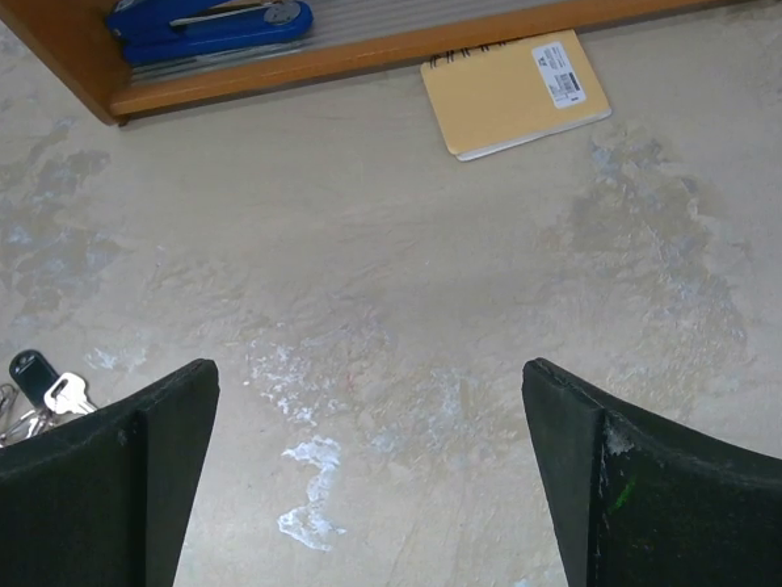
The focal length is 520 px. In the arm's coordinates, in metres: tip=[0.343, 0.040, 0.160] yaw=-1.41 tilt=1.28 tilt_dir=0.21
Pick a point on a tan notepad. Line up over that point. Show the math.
Tan notepad: at (516, 92)
Where the gripper would land: (422, 442)
Offset right in the picture ≈ 0.073 m
Offset up in the picture ≈ 0.219 m
Picture right, in the arm's axes = (cos(yaw), sin(yaw)) = (cos(-1.41), sin(-1.41)) = (0.160, -0.987)
Picture up, in the arm's axes = (-sin(yaw), cos(yaw)) = (0.987, 0.160)
Move = offset right × picture right + offset up × picture up = 0.073 × (0.160, -0.987) + 0.219 × (0.987, 0.160) = (0.228, -0.037) m
New position = tip + move = (0.343, 0.040) + (0.228, -0.037) = (0.571, 0.003) m
Length of the move = √(0.228² + (-0.037)²) = 0.231 m
Lined up before moving (within 0.02 m)? 0.231 ≥ 0.02, so no
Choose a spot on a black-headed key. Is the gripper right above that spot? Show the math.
Black-headed key: at (32, 372)
Where the gripper would land: (422, 442)
Offset right in the picture ≈ -0.255 m
Offset up in the picture ≈ 0.051 m
Picture right, in the arm's axes = (cos(yaw), sin(yaw)) = (cos(-1.41), sin(-1.41)) = (0.160, -0.987)
Picture up, in the arm's axes = (-sin(yaw), cos(yaw)) = (0.987, 0.160)
Move = offset right × picture right + offset up × picture up = -0.255 × (0.160, -0.987) + 0.051 × (0.987, 0.160) = (0.010, 0.260) m
New position = tip + move = (0.343, 0.040) + (0.010, 0.260) = (0.353, 0.300) m
Length of the move = √(0.010² + 0.260²) = 0.260 m
Lined up (within 0.02 m)? 0.260 ≥ 0.02, so no
